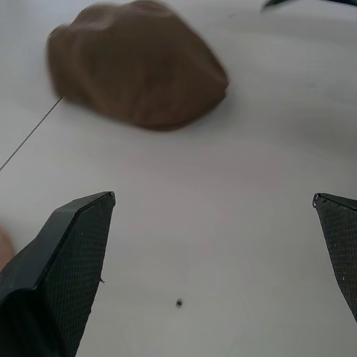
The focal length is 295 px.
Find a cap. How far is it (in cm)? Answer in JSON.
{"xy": [137, 62], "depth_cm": 34.8}
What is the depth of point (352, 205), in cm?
8.1
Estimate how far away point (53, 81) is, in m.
0.388
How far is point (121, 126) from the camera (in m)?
0.361
